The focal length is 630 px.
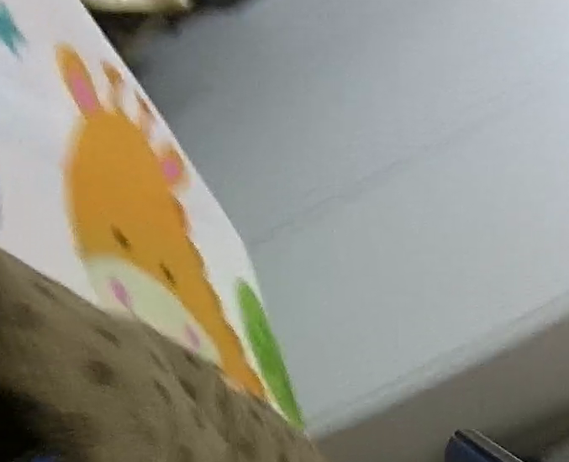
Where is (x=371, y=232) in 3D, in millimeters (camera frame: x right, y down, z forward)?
(153, 1, 1100)

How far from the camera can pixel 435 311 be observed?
97.4cm

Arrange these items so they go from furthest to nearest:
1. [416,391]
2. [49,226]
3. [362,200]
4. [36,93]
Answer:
[362,200] → [416,391] → [36,93] → [49,226]

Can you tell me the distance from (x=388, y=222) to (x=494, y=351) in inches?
12.00

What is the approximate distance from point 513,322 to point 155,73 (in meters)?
1.150

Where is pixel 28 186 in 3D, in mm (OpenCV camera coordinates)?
(-145, -28, 339)

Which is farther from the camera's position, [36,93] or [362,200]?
[362,200]

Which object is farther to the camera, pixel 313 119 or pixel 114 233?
pixel 313 119

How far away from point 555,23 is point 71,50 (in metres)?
1.030

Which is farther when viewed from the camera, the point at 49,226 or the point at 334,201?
the point at 334,201

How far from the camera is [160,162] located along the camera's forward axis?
55.2cm

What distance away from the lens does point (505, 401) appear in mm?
1091

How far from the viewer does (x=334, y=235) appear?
1129 mm

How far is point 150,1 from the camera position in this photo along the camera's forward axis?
3.755 ft

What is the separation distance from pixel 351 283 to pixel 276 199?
0.261m

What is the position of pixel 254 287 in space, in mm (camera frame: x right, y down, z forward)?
(-32, 60, 666)

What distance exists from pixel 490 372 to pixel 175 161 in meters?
0.635

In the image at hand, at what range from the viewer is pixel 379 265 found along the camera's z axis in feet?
3.475

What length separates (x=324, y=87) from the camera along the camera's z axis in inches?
52.48

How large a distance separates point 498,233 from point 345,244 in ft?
0.893

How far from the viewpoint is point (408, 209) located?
1.090 meters

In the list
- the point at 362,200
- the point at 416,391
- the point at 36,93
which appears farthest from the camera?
the point at 362,200

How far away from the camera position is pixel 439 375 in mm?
921
